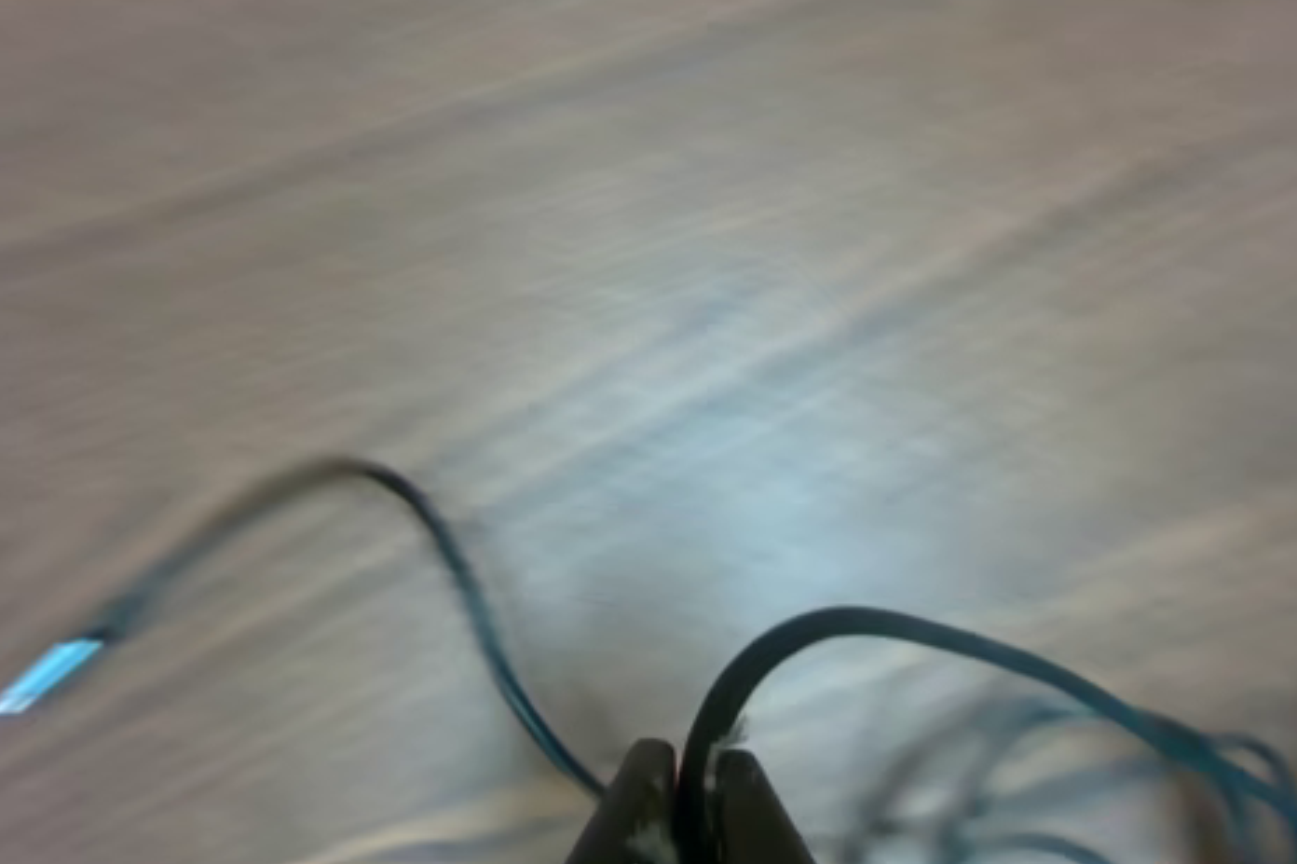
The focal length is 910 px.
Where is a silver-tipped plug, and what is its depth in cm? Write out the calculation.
Position in the image: (71, 652)
Edges: (0, 714), (86, 639)
Apparent span = sqrt((86 - 0)^2 + (714 - 639)^2) = 114 px
Real span ≈ 3.2 cm
Distance = focal length * real span / apparent span = 910 * 3.2 / 114 = 25.5 cm
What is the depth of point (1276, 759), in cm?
27.9
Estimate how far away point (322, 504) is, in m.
0.279
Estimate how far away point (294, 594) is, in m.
0.273
